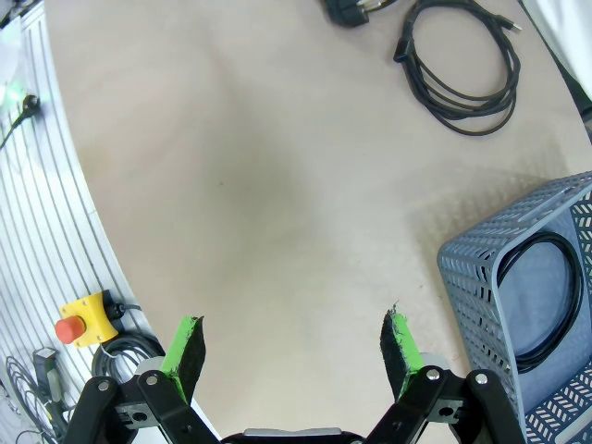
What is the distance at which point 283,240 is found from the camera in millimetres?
324

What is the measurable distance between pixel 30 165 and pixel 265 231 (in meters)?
0.489

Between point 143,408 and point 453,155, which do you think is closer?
point 143,408

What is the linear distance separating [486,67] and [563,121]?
132 mm

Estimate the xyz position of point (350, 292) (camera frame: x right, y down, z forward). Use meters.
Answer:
(0.055, 0.062, 0.326)

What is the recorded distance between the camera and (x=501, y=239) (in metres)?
0.219

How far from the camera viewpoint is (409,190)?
12.58 inches

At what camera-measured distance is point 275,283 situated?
326 mm

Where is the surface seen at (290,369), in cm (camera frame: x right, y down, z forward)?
(-0.4, 14.6, 33.1)

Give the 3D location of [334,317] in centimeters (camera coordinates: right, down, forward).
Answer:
(4.0, 8.8, 32.7)

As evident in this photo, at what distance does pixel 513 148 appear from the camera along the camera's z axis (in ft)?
1.034

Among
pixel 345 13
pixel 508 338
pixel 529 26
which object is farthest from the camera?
pixel 529 26

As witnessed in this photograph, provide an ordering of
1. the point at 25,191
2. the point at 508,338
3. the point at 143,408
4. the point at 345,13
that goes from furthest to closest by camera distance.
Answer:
the point at 25,191 → the point at 345,13 → the point at 508,338 → the point at 143,408

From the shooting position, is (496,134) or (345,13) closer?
(345,13)

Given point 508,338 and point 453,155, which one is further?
point 453,155

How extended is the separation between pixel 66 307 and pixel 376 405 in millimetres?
462

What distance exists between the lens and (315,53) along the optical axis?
0.314 metres

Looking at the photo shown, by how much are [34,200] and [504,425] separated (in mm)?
668

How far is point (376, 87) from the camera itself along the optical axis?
0.315m

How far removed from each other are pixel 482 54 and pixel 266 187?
29.7 centimetres

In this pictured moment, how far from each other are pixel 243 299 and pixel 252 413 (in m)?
0.136

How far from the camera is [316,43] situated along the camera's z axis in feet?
1.027

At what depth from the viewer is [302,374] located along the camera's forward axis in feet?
1.087
